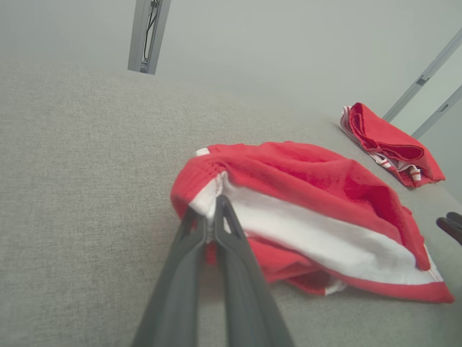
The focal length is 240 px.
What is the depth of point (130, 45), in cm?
57.4
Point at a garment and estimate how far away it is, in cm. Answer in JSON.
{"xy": [399, 153], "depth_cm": 40.2}
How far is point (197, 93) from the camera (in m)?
0.353
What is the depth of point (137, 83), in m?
0.314
